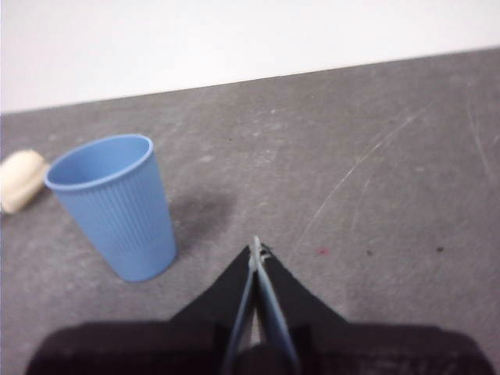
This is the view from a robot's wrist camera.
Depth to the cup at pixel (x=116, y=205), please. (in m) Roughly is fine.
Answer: 0.25
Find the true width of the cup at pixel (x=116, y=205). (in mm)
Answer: 72
